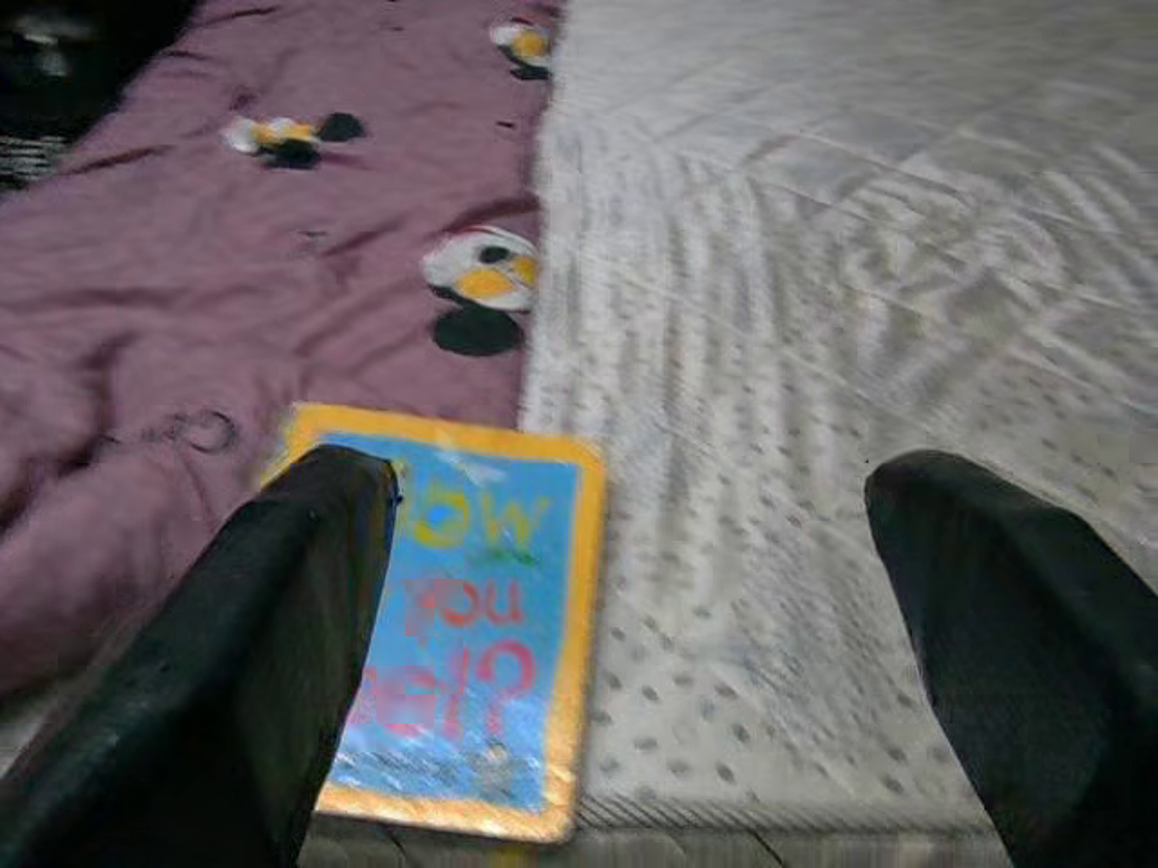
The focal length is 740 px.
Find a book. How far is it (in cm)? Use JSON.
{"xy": [464, 724], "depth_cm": 28.9}
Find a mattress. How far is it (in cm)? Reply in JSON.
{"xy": [851, 235], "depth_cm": 56.8}
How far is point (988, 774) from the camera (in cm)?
7.6
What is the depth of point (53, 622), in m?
0.309
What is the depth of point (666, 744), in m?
0.299
